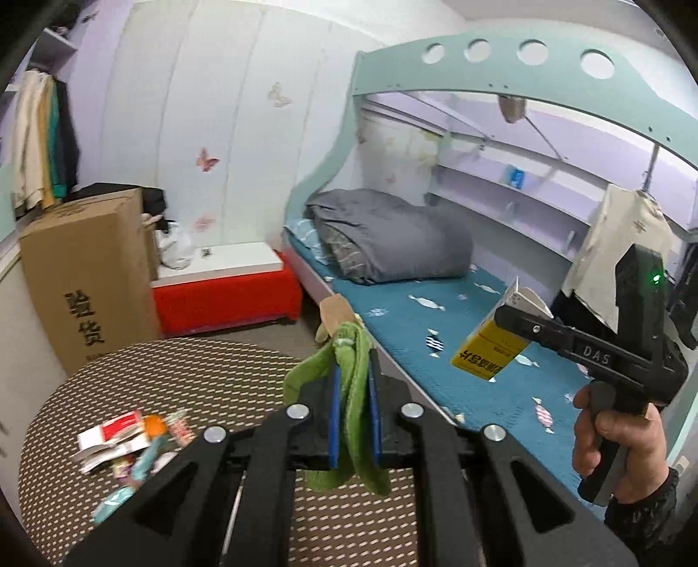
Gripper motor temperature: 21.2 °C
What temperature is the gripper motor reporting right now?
21.2 °C
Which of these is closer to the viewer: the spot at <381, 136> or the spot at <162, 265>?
the spot at <162, 265>
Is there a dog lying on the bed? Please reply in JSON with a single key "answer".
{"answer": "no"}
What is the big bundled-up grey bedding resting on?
On the bed
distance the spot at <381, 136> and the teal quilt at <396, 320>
1.26 meters
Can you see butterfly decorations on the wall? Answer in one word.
Yes
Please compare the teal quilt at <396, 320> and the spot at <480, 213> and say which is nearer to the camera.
the teal quilt at <396, 320>
